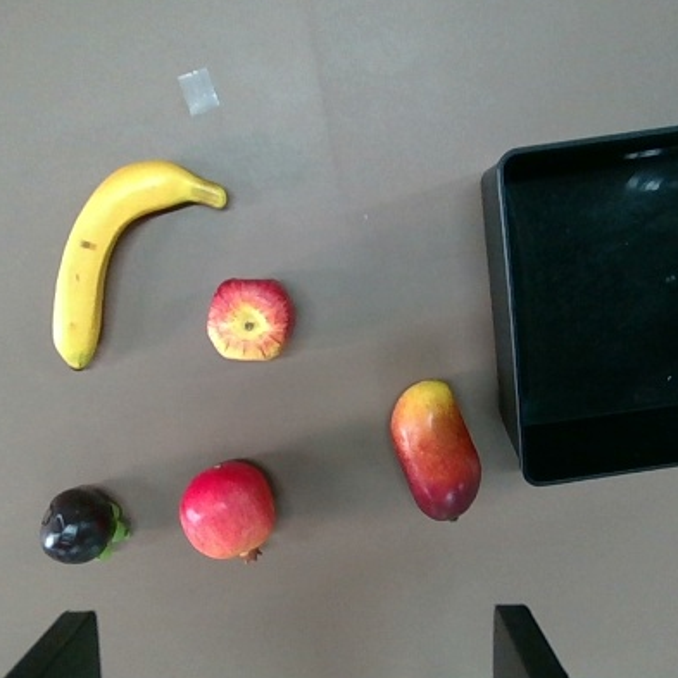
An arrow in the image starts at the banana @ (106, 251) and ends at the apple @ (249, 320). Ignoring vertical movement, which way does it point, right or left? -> right
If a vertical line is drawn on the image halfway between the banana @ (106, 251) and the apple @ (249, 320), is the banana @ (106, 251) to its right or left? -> left
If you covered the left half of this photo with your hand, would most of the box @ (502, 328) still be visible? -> yes
